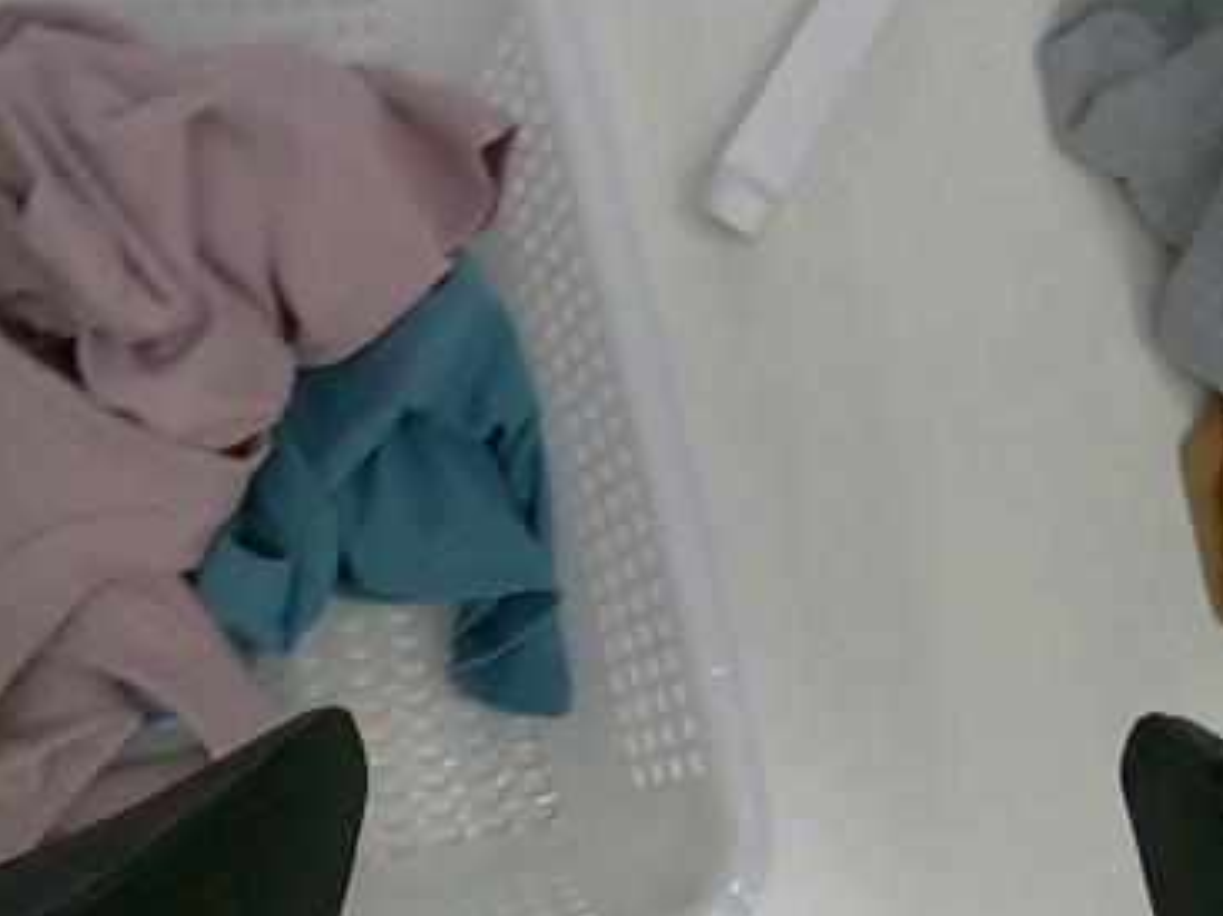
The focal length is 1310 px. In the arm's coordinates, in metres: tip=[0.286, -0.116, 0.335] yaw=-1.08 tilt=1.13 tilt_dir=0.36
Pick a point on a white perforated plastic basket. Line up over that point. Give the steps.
White perforated plastic basket: at (553, 867)
Going straight down, the gripper lands at: (504, 830)
Gap right in the image ≈ 0.015 m
Gap up in the image ≈ -0.012 m
Image right, in the arm's axes = (cos(yaw), sin(yaw)) = (cos(-1.08), sin(-1.08)) = (0.471, -0.882)
Image up, in the arm's axes = (-sin(yaw), cos(yaw)) = (0.882, 0.471)
Move = gap right × image right + gap up × image up = 0.015 × (0.471, -0.882) + (-0.012) × (0.882, 0.471) = (-0.004, -0.019) m
New position = tip + move = (0.286, -0.116) + (-0.004, -0.019) = (0.282, -0.135) m
Distance to move = √((-0.004)² + (-0.019)²) = 0.019 m
Lined up before the move (within 0.02 m)? 0.019 < 0.02, so yes
